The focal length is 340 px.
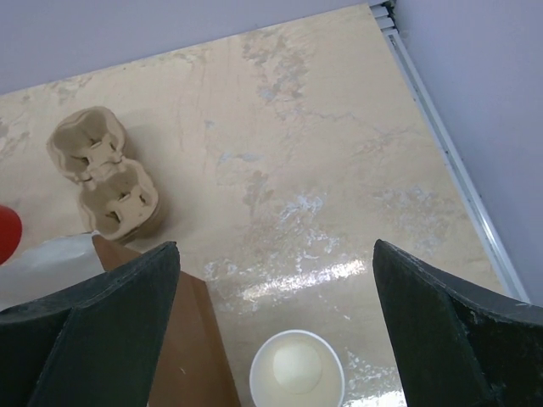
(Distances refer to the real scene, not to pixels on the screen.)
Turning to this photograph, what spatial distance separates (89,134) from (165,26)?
0.233 m

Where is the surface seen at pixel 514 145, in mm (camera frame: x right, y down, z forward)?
(310, -83, 432)

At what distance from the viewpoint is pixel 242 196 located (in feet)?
1.671

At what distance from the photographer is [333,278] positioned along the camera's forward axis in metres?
0.459

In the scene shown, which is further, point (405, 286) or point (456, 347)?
point (405, 286)

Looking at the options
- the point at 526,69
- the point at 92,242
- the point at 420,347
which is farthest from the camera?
the point at 526,69

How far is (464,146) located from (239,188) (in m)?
0.365

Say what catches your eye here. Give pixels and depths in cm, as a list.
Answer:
- lidless cup [297,370]: 41.4 cm

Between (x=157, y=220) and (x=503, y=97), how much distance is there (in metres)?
0.490

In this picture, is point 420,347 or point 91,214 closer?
point 420,347

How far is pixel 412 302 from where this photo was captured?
104 mm

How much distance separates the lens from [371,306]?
1.456 feet

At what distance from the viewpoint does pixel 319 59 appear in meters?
0.584

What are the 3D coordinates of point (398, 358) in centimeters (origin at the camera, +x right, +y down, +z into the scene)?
(4.3, 5.3, 11.7)

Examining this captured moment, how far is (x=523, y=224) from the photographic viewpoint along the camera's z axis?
44.6 cm

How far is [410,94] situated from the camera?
0.549 metres

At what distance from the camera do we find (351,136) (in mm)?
530

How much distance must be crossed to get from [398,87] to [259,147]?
0.836ft
